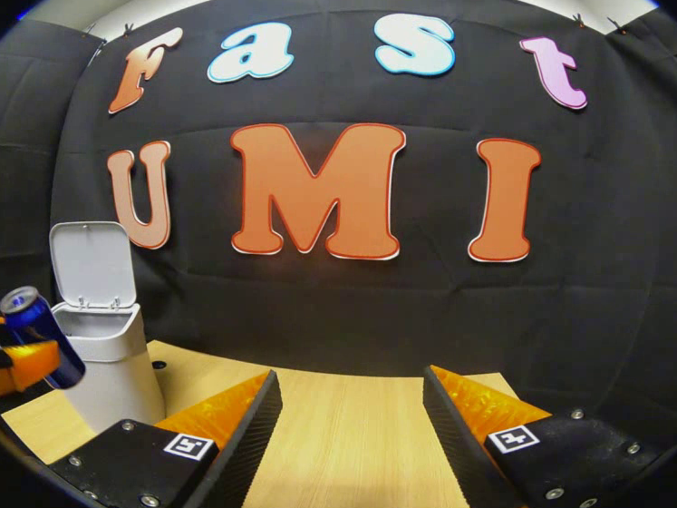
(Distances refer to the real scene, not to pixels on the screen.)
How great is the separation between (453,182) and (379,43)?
0.402m

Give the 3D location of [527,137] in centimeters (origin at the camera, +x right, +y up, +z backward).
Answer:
(41.0, 28.4, -48.5)

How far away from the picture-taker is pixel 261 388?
0.409ft

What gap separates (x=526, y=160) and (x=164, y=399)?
101.3 cm

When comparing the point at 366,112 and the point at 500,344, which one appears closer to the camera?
the point at 366,112

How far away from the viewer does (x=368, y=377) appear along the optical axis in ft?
2.299

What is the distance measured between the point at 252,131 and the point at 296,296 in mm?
413

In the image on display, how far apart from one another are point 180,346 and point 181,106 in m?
0.761

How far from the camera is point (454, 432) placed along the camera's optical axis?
0.284 feet

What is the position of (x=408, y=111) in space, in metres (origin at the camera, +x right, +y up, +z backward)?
(0.140, 0.325, -0.507)

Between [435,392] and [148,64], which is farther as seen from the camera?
[148,64]

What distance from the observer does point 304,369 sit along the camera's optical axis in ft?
2.316

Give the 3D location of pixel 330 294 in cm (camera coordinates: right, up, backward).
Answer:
(-1.8, -9.9, -61.9)

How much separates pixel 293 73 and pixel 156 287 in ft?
2.325

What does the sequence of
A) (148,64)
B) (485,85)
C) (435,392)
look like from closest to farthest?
(435,392)
(485,85)
(148,64)

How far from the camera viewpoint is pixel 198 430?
8.2cm

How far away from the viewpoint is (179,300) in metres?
0.690

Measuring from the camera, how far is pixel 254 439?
9.2 cm

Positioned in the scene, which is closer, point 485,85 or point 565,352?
point 485,85

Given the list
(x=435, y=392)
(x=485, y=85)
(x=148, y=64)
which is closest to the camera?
(x=435, y=392)

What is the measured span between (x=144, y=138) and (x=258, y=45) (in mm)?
399

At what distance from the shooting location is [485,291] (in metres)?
0.580

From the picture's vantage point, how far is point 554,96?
45.1 centimetres
